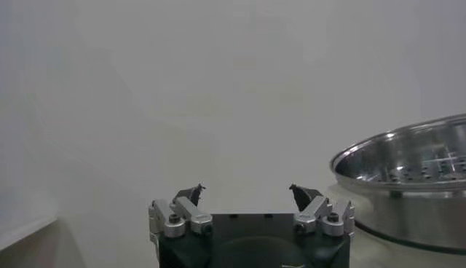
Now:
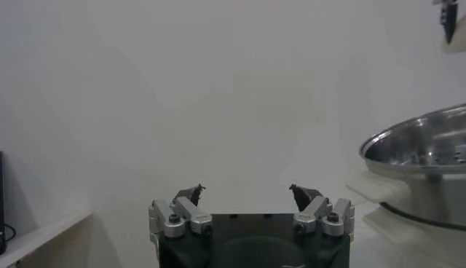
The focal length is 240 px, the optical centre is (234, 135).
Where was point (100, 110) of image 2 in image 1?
[72, 110]
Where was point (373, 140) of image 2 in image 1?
[344, 154]
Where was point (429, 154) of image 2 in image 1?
[398, 168]
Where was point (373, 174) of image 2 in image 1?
[342, 188]
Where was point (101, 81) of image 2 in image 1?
[74, 80]
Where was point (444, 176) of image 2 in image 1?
[405, 194]
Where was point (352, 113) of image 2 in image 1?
[329, 124]
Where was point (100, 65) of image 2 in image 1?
[74, 64]
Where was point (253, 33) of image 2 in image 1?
[234, 40]
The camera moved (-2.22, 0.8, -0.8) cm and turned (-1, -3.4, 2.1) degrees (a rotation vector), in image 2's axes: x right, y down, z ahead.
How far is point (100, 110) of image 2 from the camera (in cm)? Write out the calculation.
Same point in image 1: (72, 110)
Lens distortion: small
Corrected for the turn = (72, 110) rotated by (1, 3.4, -2.1) degrees = (91, 112)
Shift in x = 91 - 100 = -9 px, too small to triangulate
Depth ≈ 63.7 cm
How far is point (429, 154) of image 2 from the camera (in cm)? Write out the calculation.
Same point in image 1: (398, 168)
Lens distortion: small
Corrected for the turn = (398, 168) rotated by (1, 3.4, -2.1) degrees = (421, 159)
Shift in x = 421 - 429 = -8 px, too small to triangulate
Depth ≈ 41.7 cm
